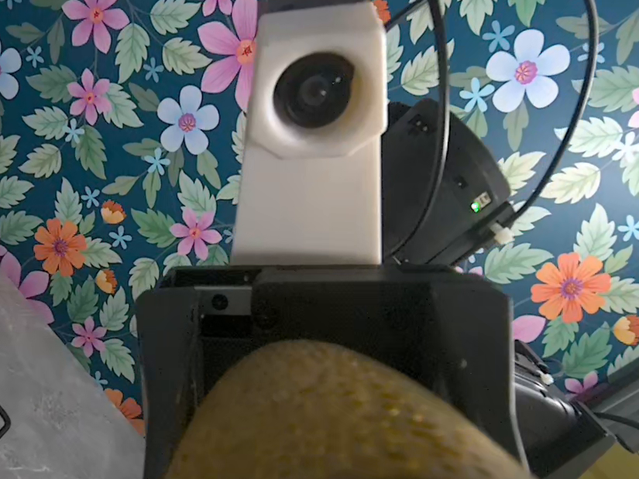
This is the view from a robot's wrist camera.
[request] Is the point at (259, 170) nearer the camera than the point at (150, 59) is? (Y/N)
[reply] Y
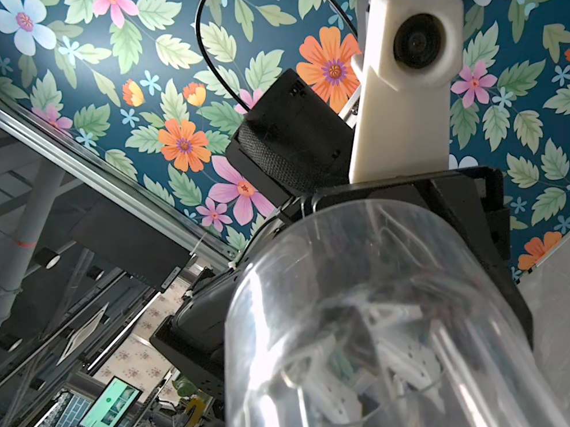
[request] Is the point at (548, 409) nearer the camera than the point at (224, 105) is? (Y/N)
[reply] Y
